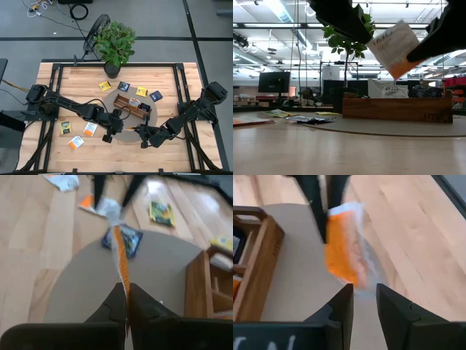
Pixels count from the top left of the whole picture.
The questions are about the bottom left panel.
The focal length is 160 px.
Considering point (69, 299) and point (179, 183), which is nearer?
point (69, 299)

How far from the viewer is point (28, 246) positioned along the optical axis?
23.4 cm

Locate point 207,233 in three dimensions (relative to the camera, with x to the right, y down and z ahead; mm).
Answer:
(228, -72, 402)

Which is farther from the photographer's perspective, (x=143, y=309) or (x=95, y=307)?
(x=95, y=307)

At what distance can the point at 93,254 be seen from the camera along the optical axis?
258 mm

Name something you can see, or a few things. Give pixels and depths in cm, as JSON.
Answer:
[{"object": "packet", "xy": [123, 278], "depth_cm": 10.2}]

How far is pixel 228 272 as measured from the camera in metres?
0.276

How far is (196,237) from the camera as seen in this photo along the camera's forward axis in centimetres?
37.8

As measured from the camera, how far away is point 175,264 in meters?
0.298

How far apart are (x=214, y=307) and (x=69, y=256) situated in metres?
0.227

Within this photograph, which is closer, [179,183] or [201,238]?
[201,238]

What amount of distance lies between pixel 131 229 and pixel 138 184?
0.635 feet

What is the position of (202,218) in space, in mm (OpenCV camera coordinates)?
(239, -121, 445)

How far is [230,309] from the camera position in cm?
22.4

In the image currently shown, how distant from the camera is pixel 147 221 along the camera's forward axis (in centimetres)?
36.1

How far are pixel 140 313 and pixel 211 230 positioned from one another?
437 mm

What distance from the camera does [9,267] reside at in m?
0.205
